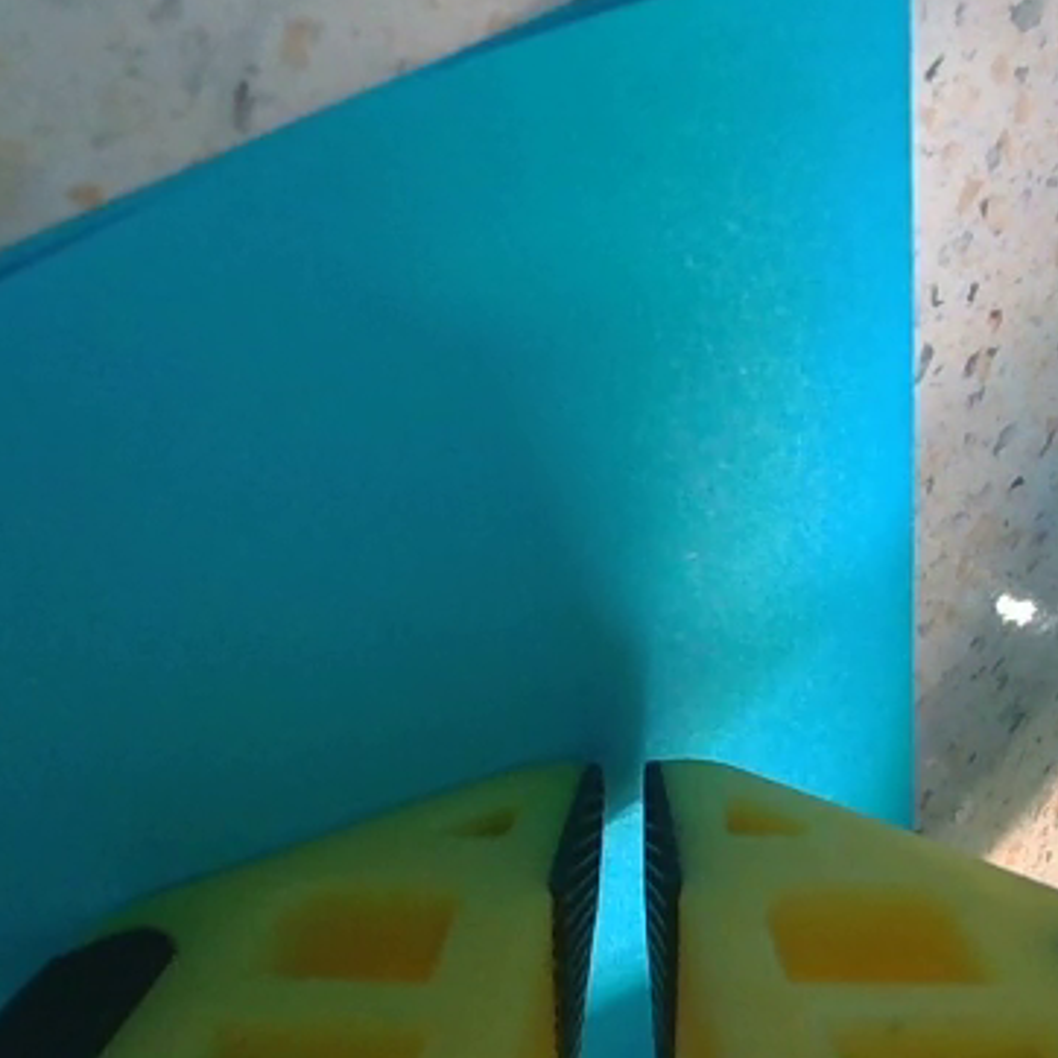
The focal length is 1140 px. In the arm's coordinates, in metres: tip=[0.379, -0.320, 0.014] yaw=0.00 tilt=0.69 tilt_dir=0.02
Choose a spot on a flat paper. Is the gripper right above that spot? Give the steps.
Flat paper: pixel (398, 369)
Going straight down, the gripper lands at: (614, 814)
Offset right in the picture: about -0.016 m
Offset up in the picture: about 0.045 m
Picture right, in the arm's axes = (cos(yaw), sin(yaw)) = (cos(0.00), sin(0.00)) = (1.000, 0.000)
Picture up, in the arm's axes = (-sin(yaw), cos(yaw)) = (0.000, 1.000)
Move = offset right * picture right + offset up * picture up = -0.016 * (1.000, 0.000) + 0.045 * (0.000, 1.000) = (-0.016, 0.045) m
Goal = tip + move = (0.379, -0.320) + (-0.016, 0.045) = (0.363, -0.275) m
Length of the move = sqrt((-0.016)^2 + 0.045^2) = 0.048 m
Lined up (within 0.02 m)? 0.048 >= 0.02, so no
